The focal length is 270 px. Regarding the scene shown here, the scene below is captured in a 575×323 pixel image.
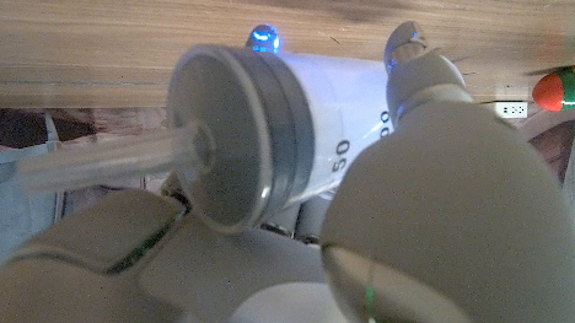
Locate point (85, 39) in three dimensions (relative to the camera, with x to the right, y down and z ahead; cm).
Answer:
(-16.0, -8.9, 22.4)

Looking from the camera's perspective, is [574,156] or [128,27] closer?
[128,27]

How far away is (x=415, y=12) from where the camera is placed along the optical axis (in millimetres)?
196

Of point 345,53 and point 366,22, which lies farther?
point 345,53

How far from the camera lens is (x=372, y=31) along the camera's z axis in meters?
0.228

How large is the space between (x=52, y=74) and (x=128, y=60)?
114 millimetres

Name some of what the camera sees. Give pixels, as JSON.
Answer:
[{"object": "syringe", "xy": [302, 135]}]

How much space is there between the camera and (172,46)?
24.5 centimetres

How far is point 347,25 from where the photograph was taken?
213 mm

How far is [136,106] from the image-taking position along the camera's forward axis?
0.591 meters

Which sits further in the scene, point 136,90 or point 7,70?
point 136,90

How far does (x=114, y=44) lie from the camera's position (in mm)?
237

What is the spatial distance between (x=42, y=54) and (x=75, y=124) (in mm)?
406

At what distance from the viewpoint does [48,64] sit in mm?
281

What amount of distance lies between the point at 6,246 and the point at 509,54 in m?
0.856

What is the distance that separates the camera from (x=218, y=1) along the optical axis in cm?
17.2

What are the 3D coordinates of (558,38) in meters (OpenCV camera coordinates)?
(0.267, -0.112, 0.264)

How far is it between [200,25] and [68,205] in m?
0.597
